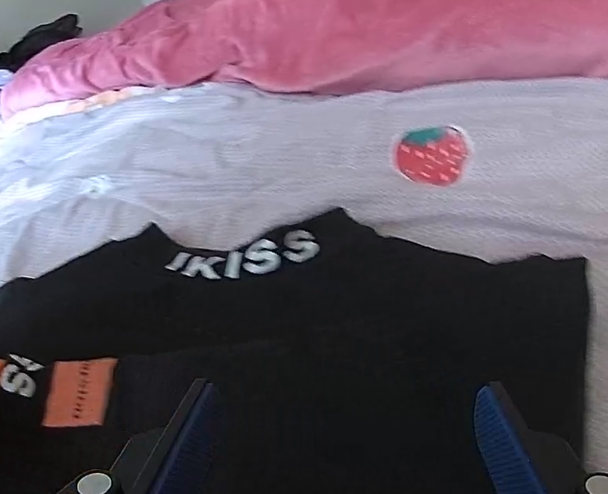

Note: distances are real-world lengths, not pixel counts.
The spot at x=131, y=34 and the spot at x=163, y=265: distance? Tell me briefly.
Estimated: 700 millimetres.
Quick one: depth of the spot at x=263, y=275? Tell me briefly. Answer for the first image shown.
Estimated at 268 millimetres.
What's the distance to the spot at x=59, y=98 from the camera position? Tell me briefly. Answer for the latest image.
Somewhere near 805 millimetres.
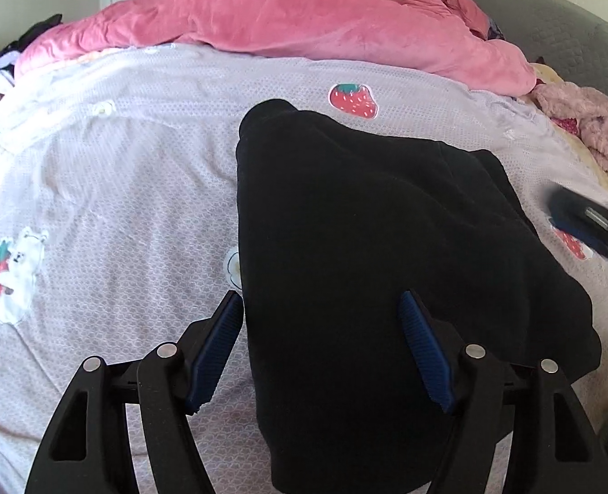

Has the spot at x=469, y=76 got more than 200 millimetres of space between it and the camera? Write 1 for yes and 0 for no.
1
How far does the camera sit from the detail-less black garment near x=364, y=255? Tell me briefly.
127 millimetres.
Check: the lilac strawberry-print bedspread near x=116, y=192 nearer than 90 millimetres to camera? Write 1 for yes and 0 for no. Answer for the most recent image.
0
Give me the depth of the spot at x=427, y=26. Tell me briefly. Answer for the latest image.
Estimated at 326 millimetres.
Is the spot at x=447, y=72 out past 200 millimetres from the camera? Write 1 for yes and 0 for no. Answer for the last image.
1
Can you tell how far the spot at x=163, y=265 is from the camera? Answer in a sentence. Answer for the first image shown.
The spot at x=163, y=265 sits about 294 millimetres away.
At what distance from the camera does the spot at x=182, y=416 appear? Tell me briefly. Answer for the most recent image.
55 millimetres.
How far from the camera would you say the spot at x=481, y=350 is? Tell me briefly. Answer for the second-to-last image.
187 millimetres from the camera.
